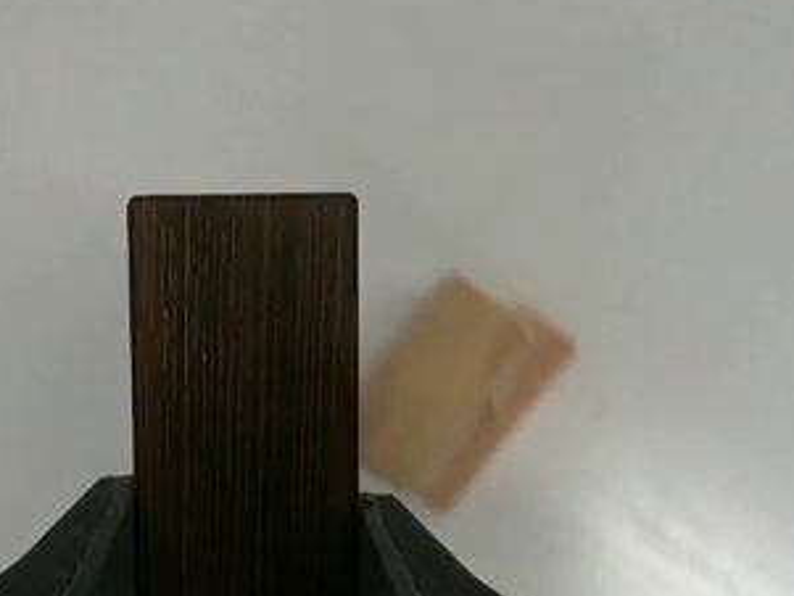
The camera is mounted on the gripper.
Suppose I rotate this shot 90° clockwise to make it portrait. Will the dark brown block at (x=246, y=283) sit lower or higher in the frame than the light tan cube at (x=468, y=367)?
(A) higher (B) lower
A
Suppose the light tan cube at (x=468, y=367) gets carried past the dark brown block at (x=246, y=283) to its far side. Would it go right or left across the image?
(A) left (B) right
A
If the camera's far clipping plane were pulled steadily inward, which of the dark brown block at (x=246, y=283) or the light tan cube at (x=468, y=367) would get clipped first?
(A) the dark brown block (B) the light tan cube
B
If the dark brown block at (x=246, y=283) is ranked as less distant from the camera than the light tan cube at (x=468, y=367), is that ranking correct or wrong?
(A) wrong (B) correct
B
